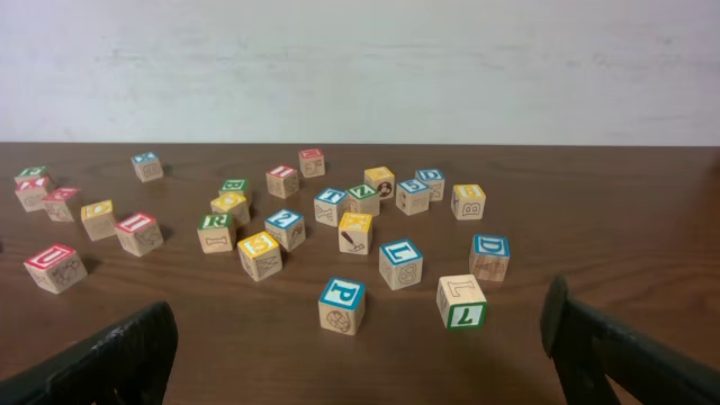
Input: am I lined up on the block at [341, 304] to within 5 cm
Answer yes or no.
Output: no
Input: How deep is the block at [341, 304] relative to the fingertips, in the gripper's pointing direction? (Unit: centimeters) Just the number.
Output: 15.0
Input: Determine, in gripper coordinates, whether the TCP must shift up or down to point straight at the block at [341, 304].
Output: down
